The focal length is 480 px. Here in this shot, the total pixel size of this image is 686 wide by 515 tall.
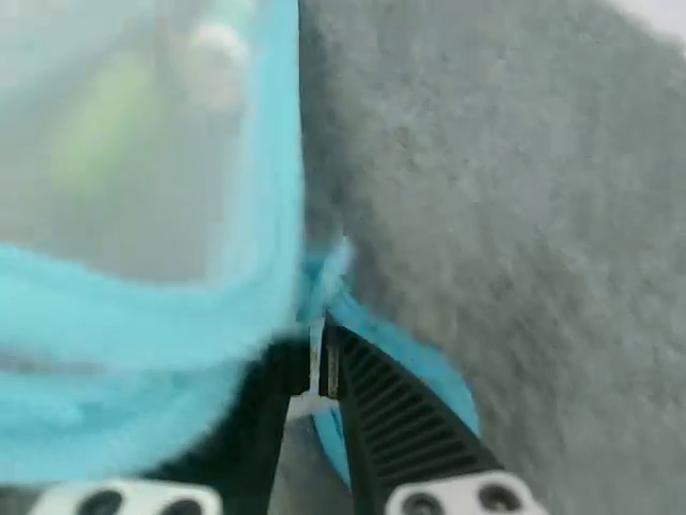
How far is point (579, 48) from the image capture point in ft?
0.838

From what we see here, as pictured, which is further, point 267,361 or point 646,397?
point 646,397

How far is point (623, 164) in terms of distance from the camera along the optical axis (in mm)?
233

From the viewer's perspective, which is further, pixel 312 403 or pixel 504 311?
pixel 504 311

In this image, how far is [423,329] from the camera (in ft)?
0.576

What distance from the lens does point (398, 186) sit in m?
0.197

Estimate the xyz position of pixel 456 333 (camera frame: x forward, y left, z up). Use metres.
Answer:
(0.178, -0.038, -0.028)

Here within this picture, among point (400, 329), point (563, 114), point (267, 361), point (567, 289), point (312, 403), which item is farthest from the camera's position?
point (563, 114)

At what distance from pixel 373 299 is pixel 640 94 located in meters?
0.192

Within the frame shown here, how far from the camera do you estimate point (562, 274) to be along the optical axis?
20.1 cm

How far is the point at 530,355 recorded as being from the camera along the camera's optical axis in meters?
0.182

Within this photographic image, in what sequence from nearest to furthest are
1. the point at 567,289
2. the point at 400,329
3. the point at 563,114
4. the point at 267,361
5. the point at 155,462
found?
the point at 155,462
the point at 267,361
the point at 400,329
the point at 567,289
the point at 563,114

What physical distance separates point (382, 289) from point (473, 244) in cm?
4.5

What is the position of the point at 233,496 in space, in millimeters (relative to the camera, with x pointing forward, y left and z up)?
(76, 19, -37)

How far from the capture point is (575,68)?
24.9 cm

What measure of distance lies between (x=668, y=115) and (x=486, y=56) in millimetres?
104

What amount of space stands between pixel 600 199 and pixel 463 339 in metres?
0.102

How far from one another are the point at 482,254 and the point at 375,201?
0.048 m

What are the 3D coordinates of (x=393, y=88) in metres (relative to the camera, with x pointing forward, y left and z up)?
(0.216, -0.018, 0.076)

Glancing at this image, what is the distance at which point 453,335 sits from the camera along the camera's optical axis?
0.177 metres

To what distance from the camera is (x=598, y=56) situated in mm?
257

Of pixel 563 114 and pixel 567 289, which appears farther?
pixel 563 114

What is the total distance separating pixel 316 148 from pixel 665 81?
0.661ft
